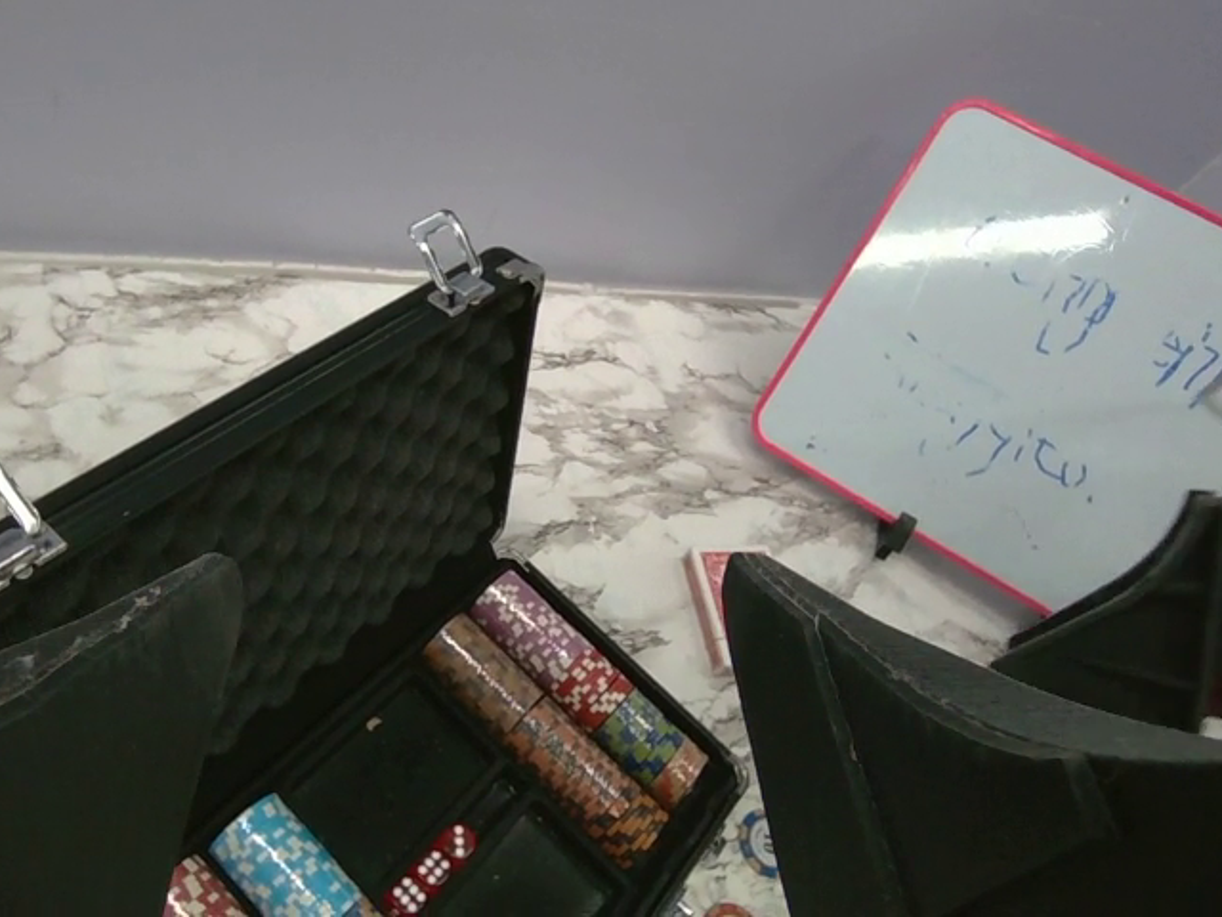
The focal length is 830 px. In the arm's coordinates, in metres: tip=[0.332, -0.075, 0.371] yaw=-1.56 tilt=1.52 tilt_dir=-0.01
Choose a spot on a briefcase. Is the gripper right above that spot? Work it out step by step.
Briefcase: at (480, 774)
Where the gripper would land: (319, 905)
Error right in the image ≈ 0.082 m
Error up in the image ≈ 0.070 m
Image right, in the arm's axes = (cos(yaw), sin(yaw)) = (cos(-1.56), sin(-1.56)) = (0.011, -1.000)
Image up, in the arm's axes = (-sin(yaw), cos(yaw)) = (1.000, 0.011)
Move = error right × image right + error up × image up = 0.082 × (0.011, -1.000) + 0.070 × (1.000, 0.011) = (0.071, -0.081) m
Target = tip + move = (0.332, -0.075) + (0.071, -0.081) = (0.403, -0.156) m
Length of the move = √(0.071² + (-0.081)²) = 0.108 m
Lined up (within 0.02 m)? 0.108 ≥ 0.02, so no
